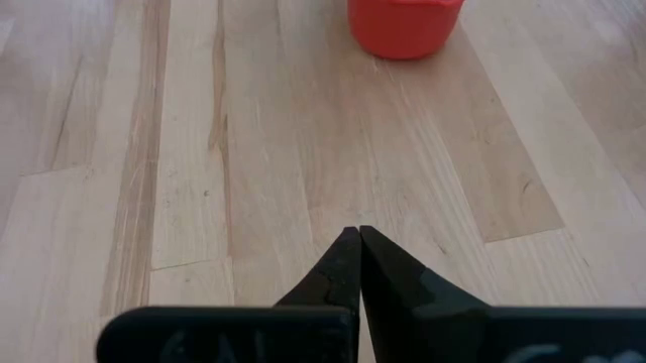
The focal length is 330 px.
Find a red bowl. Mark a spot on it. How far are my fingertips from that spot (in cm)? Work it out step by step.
Where the fingertips would meet: at (358, 238), depth ≈ 10.9 cm
Red bowl: at (402, 28), depth ≈ 21.0 cm
Ahead = object depth − fingertip depth = 21.0 − 10.9 = 10.1 cm
Right of the fingertips ≈ 3.8 cm
Down from the fingertips ≈ -11.8 cm
Distance = √(ahead² + right² + down²) = √(10.1² + 3.8² + (-11.8)²) = 16.0 cm
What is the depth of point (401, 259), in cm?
7.9
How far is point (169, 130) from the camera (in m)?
0.225
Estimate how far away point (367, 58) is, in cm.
24.3
